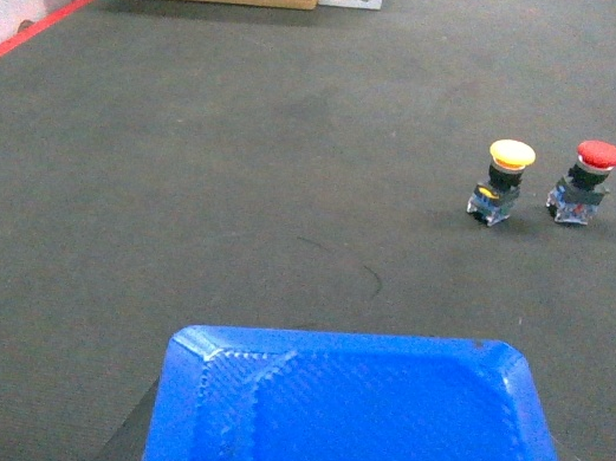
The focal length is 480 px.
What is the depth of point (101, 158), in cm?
57.2
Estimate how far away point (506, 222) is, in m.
0.486
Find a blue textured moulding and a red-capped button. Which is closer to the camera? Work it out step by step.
Blue textured moulding: pixel (280, 426), depth ≈ 6.5 cm
Red-capped button: pixel (598, 154), depth ≈ 43.9 cm
Comparison: 6.5 < 43.9
Closer to the camera: blue textured moulding
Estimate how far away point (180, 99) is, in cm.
69.8
